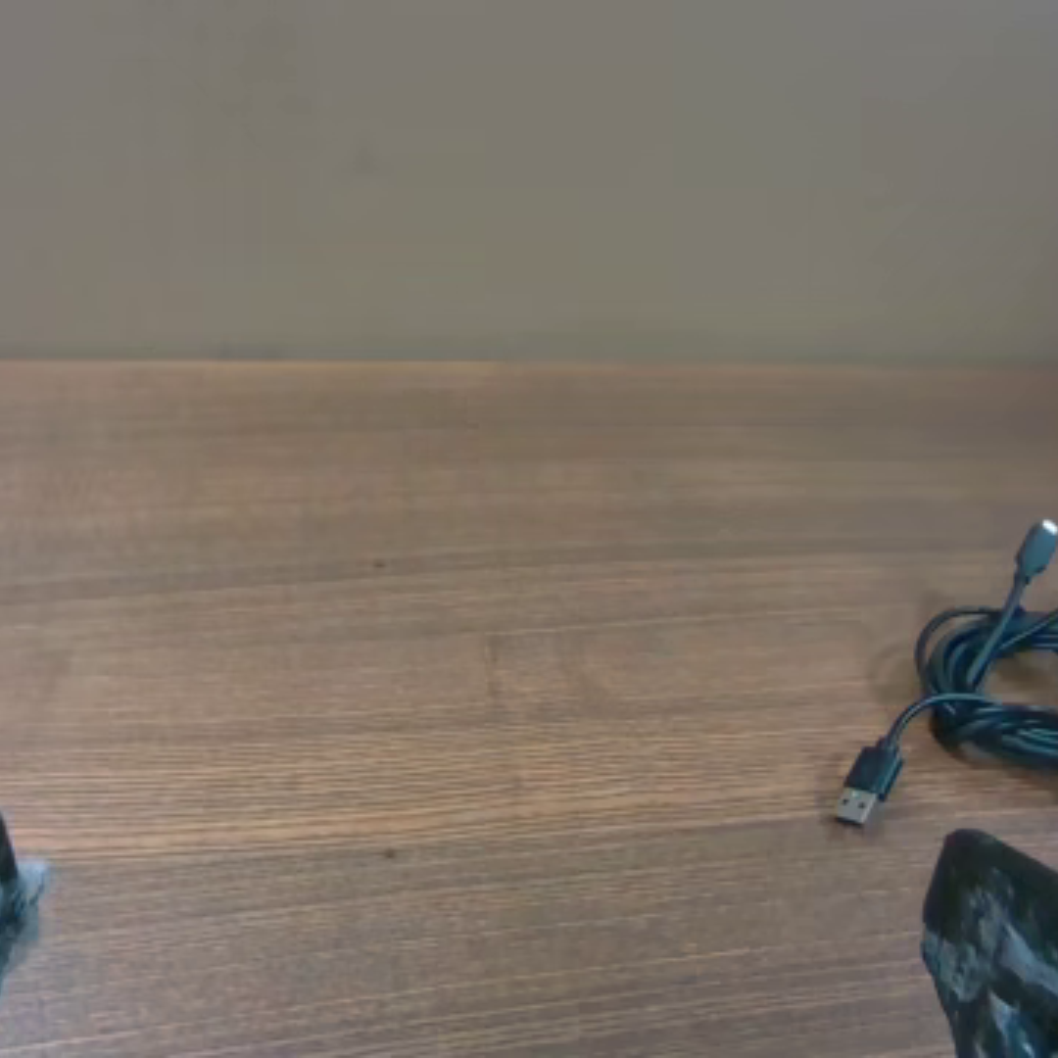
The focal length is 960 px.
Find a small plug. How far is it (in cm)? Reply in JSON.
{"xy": [880, 762], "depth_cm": 33.0}
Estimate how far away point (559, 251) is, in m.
0.615
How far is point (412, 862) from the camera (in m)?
0.300
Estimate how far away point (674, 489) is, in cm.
50.9
